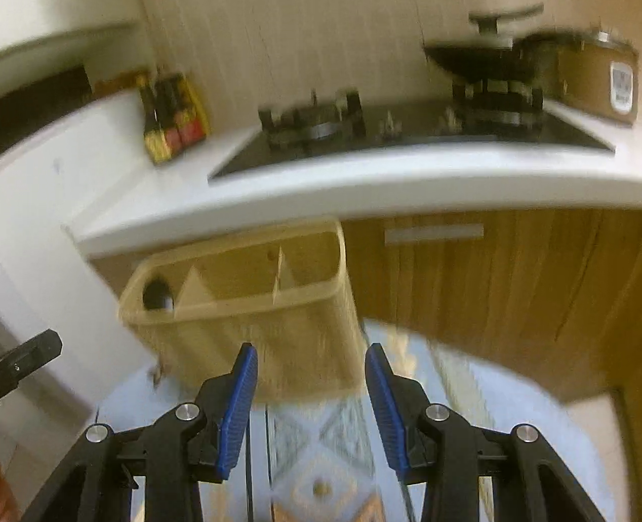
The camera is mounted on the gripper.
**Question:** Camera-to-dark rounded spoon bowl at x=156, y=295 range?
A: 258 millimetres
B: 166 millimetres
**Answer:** A

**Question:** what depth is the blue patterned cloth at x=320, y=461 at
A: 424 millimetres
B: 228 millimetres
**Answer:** B

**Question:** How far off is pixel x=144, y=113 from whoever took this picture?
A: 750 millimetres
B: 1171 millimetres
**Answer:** A

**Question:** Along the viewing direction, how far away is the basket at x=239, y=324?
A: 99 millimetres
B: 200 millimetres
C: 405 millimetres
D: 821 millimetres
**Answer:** B

